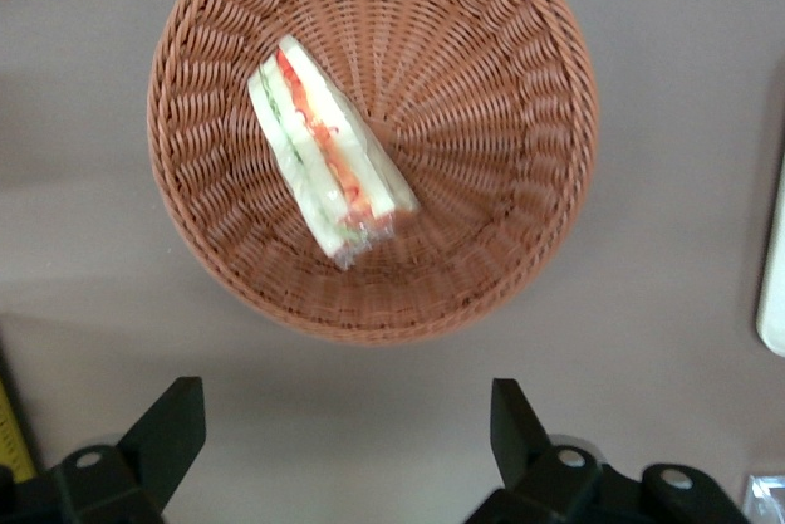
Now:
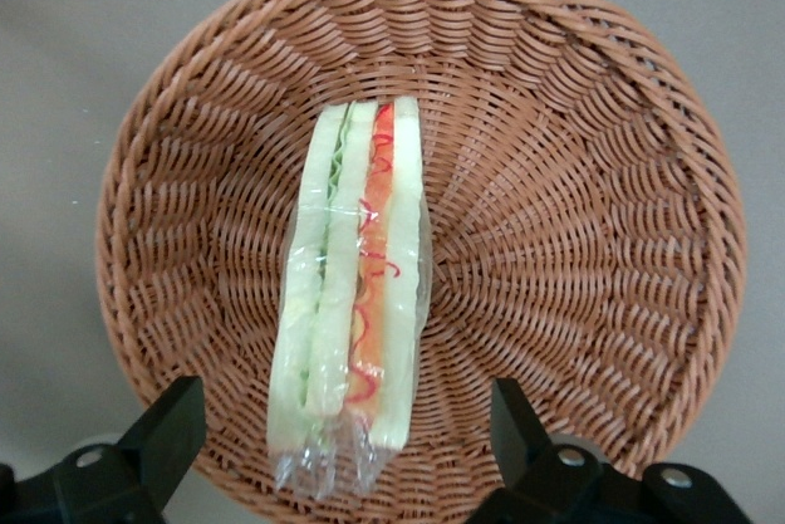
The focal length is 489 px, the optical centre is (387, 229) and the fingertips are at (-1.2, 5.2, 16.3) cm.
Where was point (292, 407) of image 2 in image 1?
[325, 228]
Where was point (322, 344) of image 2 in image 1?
[321, 191]
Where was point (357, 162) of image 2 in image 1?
[282, 94]
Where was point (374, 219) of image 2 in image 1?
[308, 114]
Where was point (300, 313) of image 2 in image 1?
[302, 186]
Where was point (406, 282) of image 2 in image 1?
[344, 131]
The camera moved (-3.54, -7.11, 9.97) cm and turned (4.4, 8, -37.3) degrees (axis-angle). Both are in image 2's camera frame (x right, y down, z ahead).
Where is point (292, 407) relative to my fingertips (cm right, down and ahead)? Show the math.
Same point in image 1: (325, 228)
Lens distortion: small
Corrected for the turn = (325, 228) rotated by (-4.4, -8, 37.3) degrees = (261, 203)
Disparity in y = 203 - 407 = -204 px
Pixels from centre = 203 - 229 = -26 px
Depth = (focal length * move down - pixels from centre * move ahead) / disparity = (489 * (-7.11) - (-26) * 9.97) / (-204) = (-3476.79 - (-259.22)) / (-204) = -3217.57 / (-204) = 15.8 cm
Right of the camera = (x - centre x) * depth / focal length = (292 - 387) * 15.8 / 489 = -3.1 cm
Down from the camera = (y - centre y) * depth / focal length = (407 - 229) * 15.8 / 489 = 5.8 cm
From the fingertips = (right, down, depth) - fingertips = (-3.1, 5.8, 15.8) - (-1.2, 5.2, 16.3) = (-1.9, 0.6, -0.5) cm
Between the fingers? yes
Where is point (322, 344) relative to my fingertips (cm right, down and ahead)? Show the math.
Same point in image 1: (321, 191)
Lens distortion: small
Corrected for the turn = (321, 191) rotated by (-4.4, -8, 37.3) degrees = (281, 171)
Disparity in y = 171 - 344 = -173 px
Pixels from centre = 171 - 229 = -58 px
Depth = (focal length * move down - pixels from centre * move ahead) / disparity = (489 * (-7.11) - (-58) * 9.97) / (-173) = (-3476.79 - (-578.26)) / (-173) = -2898.53 / (-173) = 16.8 cm
Right of the camera = (x - centre x) * depth / focal length = (322 - 387) * 16.8 / 489 = -2.2 cm
Down from the camera = (y - centre y) * depth / focal length = (344 - 229) * 16.8 / 489 = 4.0 cm
From the fingertips = (right, down, depth) - fingertips = (-2.2, 4.0, 16.8) - (-1.2, 5.2, 16.3) = (-1.0, -1.2, 0.5) cm
Between the fingers? maybe
